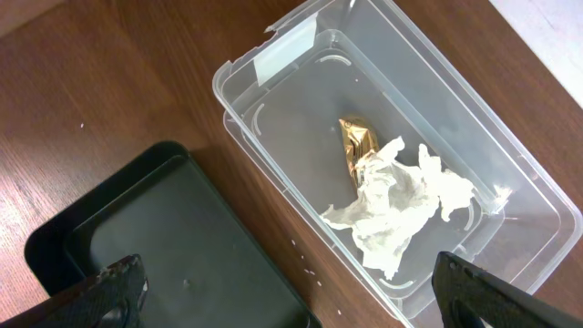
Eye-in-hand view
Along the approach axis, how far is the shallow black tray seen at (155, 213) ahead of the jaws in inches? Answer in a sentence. The forward offset of the shallow black tray from the gripper's fingertips along the gripper's axis is 8.1 inches.
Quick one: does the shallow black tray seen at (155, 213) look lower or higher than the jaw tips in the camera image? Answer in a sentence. The shallow black tray seen at (155, 213) is higher in the camera image.
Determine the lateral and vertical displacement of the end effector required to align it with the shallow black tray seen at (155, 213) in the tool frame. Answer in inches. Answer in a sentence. To line the gripper up with the shallow black tray seen at (155, 213) in its own frame, it should move 6.2 inches to the left and 4.9 inches down.
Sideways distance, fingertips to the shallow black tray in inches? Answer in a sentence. The lateral offset of the shallow black tray from the gripper fingertips is 6.2 inches to the left.
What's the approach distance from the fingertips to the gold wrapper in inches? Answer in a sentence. Depth-wise, along the approach, the gold wrapper lies in front of the fingers by 9.5 inches.
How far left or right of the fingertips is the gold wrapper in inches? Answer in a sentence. The lateral move that lines the hand up with the gold wrapper is 3.0 inches to the right.
